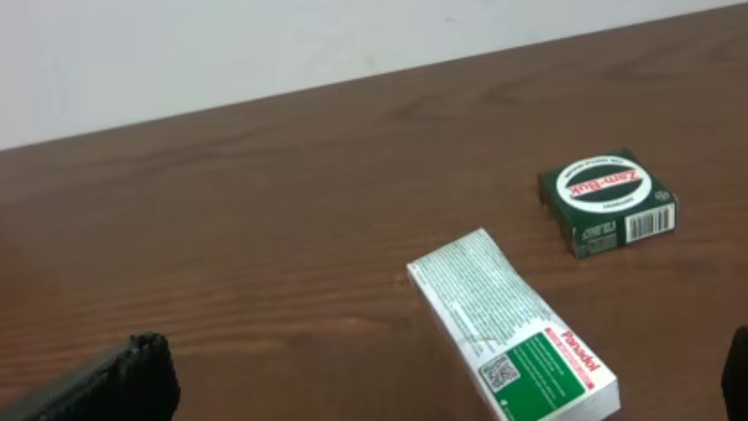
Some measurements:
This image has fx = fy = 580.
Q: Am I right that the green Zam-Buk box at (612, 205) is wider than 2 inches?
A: Yes
